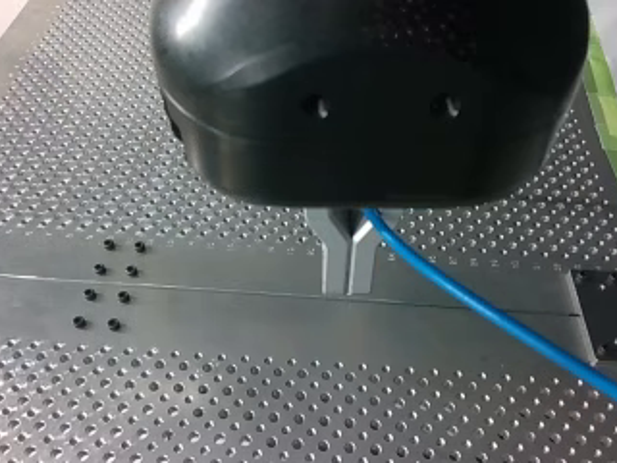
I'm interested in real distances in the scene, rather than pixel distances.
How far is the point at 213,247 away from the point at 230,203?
0.209 feet

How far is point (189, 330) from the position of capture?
1.677 ft

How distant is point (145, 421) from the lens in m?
0.454

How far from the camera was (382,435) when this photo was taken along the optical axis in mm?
452

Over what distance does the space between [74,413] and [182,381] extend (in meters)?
0.085

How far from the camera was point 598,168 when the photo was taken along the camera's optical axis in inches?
26.43

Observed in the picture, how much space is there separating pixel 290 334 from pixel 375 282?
9.9 centimetres

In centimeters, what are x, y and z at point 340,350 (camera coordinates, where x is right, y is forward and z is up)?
(2.7, 50.2, -10.2)

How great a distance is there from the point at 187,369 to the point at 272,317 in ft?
0.285

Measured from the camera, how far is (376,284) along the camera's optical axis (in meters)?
0.551

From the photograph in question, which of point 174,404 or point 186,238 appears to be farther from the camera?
point 186,238

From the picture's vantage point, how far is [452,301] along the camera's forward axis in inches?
21.26

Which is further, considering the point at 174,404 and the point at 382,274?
the point at 382,274

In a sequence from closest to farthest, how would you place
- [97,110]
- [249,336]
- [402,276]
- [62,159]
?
[249,336]
[402,276]
[62,159]
[97,110]

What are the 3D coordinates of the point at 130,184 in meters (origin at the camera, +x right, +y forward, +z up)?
(-0.193, 0.635, 0.051)

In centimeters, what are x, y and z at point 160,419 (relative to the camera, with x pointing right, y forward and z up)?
(-11.6, 45.6, -14.8)

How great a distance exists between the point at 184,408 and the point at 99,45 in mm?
563

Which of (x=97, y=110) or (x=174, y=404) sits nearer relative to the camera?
(x=174, y=404)

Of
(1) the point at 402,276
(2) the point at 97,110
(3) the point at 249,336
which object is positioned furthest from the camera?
(2) the point at 97,110

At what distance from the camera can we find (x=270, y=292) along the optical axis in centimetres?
54.2

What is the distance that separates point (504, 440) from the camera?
17.76 inches

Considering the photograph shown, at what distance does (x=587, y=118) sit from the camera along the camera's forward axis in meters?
0.734

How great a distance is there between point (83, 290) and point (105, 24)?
1.575 ft
